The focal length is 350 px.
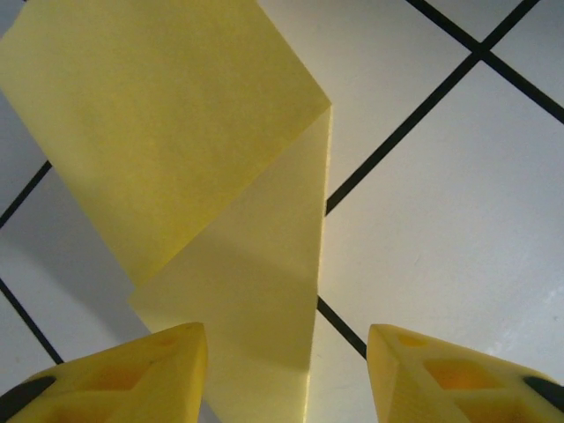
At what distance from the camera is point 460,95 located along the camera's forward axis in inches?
4.61

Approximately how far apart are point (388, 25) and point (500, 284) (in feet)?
0.32

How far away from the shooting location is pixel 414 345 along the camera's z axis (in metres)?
0.08

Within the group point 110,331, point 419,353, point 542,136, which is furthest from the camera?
point 110,331

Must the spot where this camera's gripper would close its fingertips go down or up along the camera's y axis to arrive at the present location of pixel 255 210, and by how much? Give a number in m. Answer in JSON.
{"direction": "up", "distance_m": 0.035}

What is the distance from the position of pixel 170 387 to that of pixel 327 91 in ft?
0.35

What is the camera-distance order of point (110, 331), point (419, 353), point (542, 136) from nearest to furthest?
point (419, 353) < point (542, 136) < point (110, 331)

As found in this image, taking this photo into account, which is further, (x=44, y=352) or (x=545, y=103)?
(x=44, y=352)

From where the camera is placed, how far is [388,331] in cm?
8.4

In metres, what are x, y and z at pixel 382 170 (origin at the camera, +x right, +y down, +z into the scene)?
(0.036, -0.015, 0.122)

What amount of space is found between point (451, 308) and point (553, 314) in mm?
30

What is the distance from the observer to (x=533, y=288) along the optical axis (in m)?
0.11

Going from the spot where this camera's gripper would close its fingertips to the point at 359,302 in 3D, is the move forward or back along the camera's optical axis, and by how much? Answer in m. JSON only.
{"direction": "forward", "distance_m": 0.028}

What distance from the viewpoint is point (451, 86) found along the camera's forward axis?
0.386 feet

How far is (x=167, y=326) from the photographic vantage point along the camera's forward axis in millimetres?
130

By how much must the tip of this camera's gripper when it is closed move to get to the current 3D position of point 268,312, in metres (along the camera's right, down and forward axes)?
(-0.006, 0.000, 0.028)

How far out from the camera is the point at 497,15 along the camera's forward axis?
0.12 metres

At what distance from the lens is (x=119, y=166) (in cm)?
12.4

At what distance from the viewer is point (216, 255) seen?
12.1 cm

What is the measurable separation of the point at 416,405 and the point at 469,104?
0.10 metres

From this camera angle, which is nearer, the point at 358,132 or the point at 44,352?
the point at 358,132

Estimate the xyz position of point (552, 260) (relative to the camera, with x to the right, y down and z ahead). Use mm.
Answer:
(86, 15, 110)

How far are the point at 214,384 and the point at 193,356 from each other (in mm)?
52

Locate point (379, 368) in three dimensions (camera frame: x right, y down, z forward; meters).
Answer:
(0.024, 0.038, 0.084)

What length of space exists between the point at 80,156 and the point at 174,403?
9.7 centimetres

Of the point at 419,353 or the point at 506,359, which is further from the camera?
the point at 506,359

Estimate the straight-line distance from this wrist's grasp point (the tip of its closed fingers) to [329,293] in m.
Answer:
0.04
